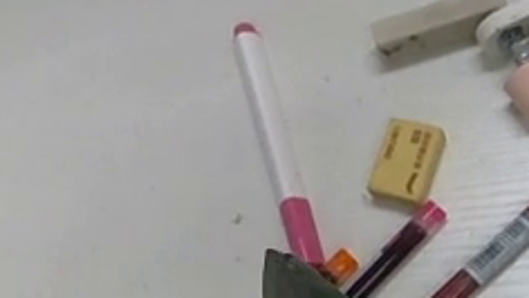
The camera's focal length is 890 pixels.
To drag the grey eraser at [442, 25] across to the small yellow eraser at [413, 144], does it go up or down in the image? -> down
Would the small yellow eraser at [413, 144] turn out too wide for fingers spreading to 10 mm? -> Yep.
